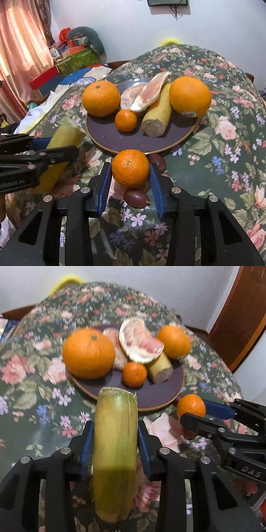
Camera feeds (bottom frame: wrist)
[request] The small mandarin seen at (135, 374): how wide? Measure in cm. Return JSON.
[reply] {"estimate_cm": 3.4}
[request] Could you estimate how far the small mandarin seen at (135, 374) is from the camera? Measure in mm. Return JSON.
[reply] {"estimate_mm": 177}
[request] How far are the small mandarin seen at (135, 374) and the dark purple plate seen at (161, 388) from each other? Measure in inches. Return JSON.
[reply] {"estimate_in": 2.0}
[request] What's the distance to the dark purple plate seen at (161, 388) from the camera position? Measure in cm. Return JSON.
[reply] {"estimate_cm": 20.0}
